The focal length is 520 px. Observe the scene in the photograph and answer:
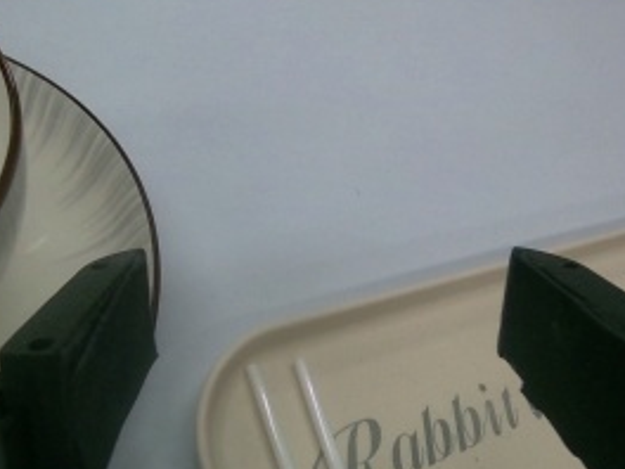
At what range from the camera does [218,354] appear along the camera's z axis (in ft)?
0.543

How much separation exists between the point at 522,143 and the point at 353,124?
98 mm

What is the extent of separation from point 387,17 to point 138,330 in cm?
27.1

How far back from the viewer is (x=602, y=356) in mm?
76

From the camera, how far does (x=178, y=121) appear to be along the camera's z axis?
21.3cm

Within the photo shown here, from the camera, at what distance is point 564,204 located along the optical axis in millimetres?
266

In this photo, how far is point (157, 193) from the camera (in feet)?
0.626

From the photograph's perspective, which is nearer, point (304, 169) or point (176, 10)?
point (304, 169)

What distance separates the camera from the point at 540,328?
90 mm

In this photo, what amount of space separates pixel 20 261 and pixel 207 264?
0.198 ft

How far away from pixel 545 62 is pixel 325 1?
148 mm

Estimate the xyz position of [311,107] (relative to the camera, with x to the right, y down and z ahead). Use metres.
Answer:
(-0.001, -0.059, 0.244)

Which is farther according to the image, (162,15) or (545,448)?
(162,15)

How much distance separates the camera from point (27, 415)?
63 millimetres

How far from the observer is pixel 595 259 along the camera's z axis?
9.58 inches

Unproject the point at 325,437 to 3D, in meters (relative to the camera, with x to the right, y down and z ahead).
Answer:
(0.004, 0.062, 0.157)

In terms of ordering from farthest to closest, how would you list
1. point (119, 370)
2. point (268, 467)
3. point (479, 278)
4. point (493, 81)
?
point (493, 81), point (479, 278), point (268, 467), point (119, 370)

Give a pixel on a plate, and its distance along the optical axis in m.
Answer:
(88,166), 0.161 m
